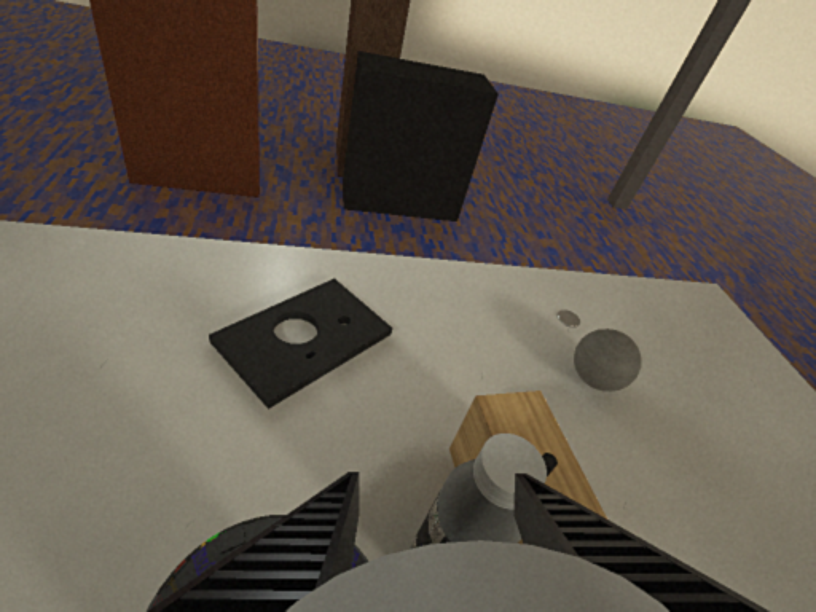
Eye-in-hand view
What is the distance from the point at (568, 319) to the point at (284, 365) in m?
0.301m

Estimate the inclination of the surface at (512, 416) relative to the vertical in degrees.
90 degrees

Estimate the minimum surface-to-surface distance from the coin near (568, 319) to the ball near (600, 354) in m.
0.045m

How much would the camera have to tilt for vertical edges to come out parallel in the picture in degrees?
41 degrees

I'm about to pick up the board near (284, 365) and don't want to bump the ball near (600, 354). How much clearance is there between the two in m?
0.168m

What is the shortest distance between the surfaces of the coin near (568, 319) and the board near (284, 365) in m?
0.189m

